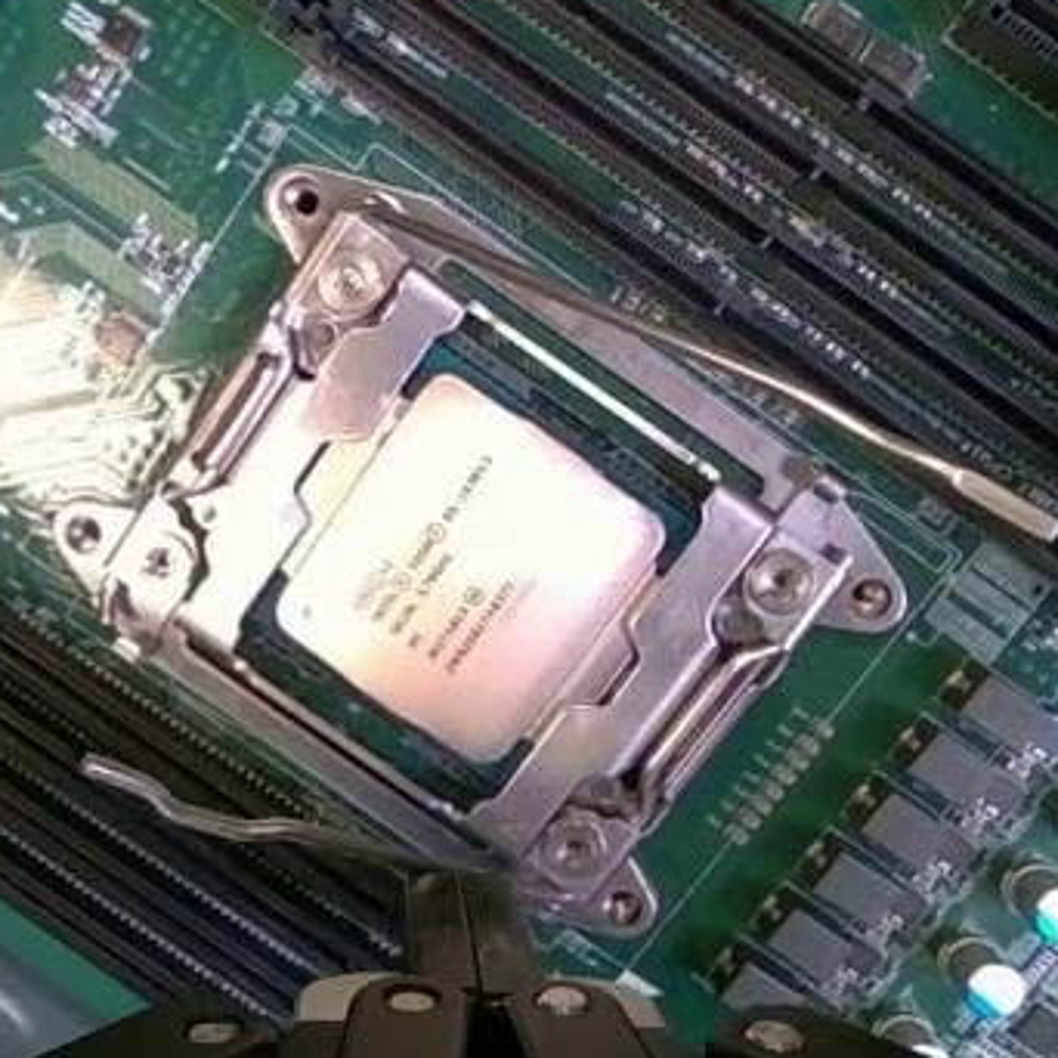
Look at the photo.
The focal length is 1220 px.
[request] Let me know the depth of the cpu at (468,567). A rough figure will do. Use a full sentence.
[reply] Looking through the camera, the cpu at (468,567) is about 16 cm away.
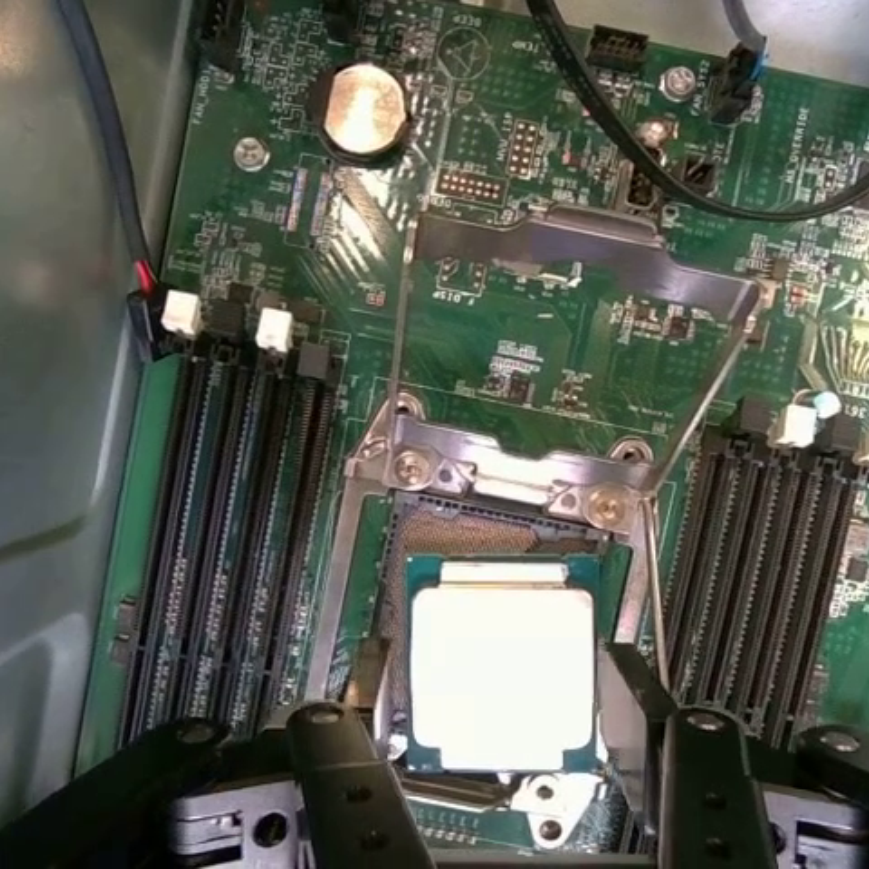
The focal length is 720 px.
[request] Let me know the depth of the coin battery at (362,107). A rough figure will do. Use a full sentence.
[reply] Looking through the camera, the coin battery at (362,107) is about 16 cm away.
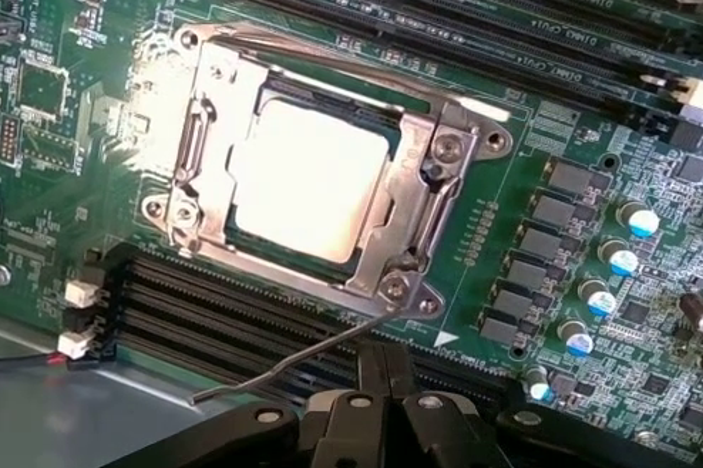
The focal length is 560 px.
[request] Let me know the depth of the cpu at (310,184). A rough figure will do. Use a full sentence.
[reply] Looking through the camera, the cpu at (310,184) is about 16 cm away.
